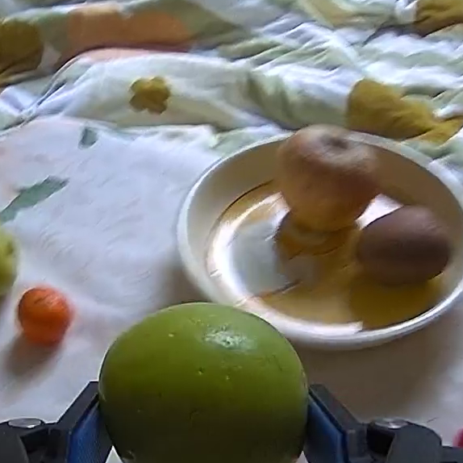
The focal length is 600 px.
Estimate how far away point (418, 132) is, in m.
0.75
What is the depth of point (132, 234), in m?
0.43
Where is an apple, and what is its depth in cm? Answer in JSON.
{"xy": [326, 173], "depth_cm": 36.5}
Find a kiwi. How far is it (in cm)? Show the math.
Position in the image: (402, 247)
Opposite edges: (386, 214), (421, 283)
Size in the image = √((421 − 386)² + (283 − 214)²) = 77 px
Actual size ≈ 4.7 cm
Distance = focal length × actual size ÷ size in the image = 600 × 4.7 ÷ 77 = 36.6 cm
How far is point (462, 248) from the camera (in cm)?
35.3
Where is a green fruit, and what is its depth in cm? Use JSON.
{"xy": [201, 389], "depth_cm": 11.2}
